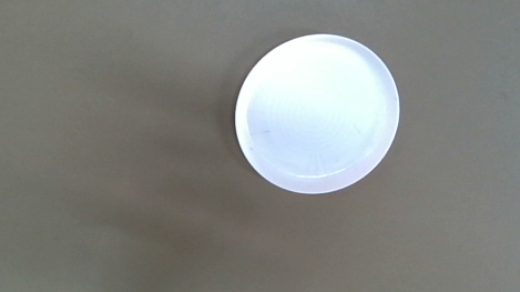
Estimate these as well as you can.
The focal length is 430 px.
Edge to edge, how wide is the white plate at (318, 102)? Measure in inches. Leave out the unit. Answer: 7.3
